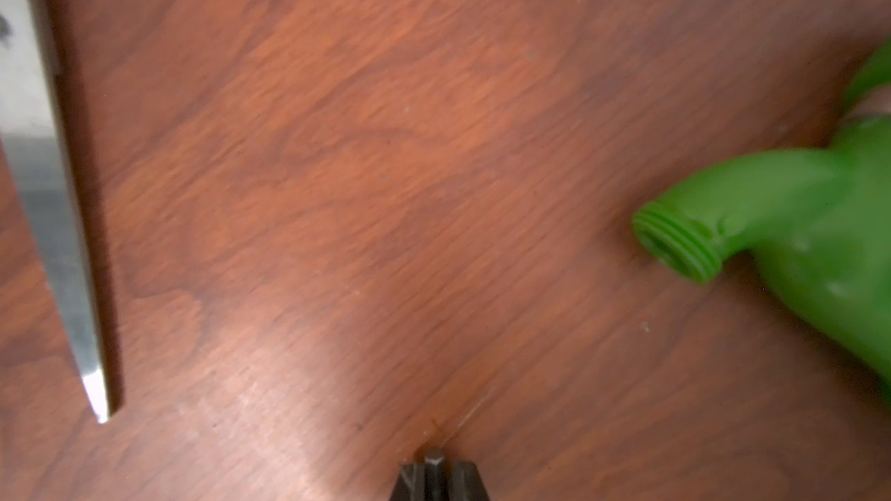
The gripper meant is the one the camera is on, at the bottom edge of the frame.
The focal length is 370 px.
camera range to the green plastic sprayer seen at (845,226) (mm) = 76
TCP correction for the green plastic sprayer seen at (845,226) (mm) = right: 82 and up: 63
